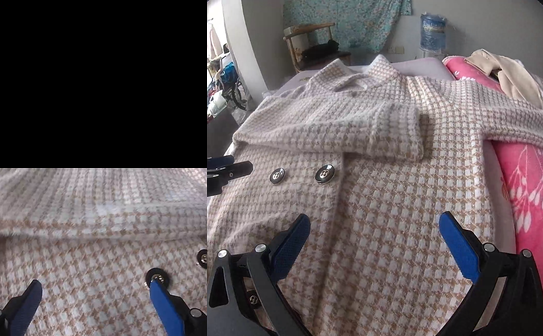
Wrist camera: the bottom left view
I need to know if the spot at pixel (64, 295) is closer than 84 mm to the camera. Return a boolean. False
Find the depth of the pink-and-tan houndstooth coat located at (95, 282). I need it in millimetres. Roughly 143 mm.
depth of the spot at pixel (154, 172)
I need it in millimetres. Roughly 239 mm.
